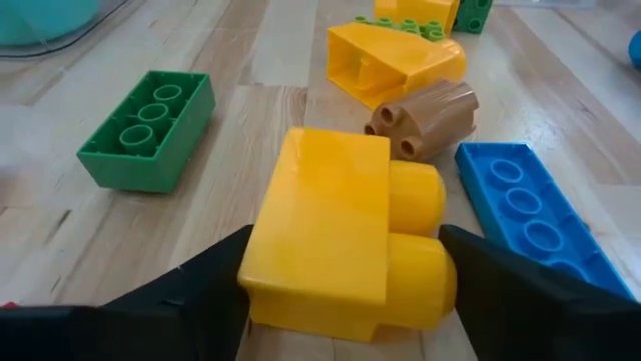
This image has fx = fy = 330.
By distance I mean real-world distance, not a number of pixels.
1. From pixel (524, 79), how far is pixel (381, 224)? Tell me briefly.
About 18.5 centimetres, straight-line.
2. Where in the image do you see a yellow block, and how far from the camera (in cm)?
(341, 241), 8.9 centimetres
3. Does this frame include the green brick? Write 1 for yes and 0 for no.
1
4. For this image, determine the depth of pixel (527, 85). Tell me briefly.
Close to 20.6 centimetres.
